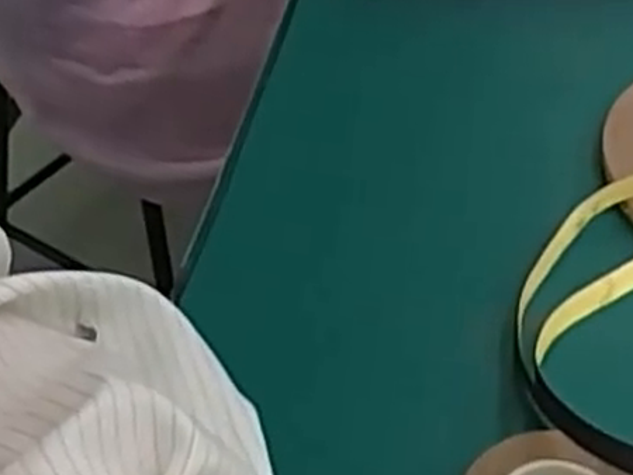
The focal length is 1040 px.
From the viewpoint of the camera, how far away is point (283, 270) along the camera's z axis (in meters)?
0.70

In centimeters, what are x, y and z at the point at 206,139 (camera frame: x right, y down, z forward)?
(-10.7, -9.5, 100.4)

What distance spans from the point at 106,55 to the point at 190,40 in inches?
3.65

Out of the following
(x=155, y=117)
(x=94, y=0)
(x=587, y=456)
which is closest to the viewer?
(x=587, y=456)

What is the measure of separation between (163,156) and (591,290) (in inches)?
28.03

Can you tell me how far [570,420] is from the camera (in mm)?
341

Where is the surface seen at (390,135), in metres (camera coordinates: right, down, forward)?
(0.043, -0.060, 0.609)

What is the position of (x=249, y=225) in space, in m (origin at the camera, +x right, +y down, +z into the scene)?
(-0.046, -0.009, 0.710)

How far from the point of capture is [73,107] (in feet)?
3.46

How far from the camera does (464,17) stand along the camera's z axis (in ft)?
1.85

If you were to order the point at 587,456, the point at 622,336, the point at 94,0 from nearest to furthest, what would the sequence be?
the point at 587,456, the point at 622,336, the point at 94,0

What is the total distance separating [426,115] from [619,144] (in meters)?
0.15

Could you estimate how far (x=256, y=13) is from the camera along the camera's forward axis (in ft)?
2.98

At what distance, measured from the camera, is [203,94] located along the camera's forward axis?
0.95 m

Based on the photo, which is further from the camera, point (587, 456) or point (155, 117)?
point (155, 117)

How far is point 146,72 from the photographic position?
957 millimetres

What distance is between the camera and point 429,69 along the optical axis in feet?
1.90

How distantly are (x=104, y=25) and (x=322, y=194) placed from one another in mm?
367

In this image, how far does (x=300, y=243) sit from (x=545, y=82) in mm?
213

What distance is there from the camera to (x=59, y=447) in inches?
10.45

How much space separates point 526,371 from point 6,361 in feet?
0.58

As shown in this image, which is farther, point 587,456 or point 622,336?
point 622,336

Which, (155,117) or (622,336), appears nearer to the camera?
(622,336)
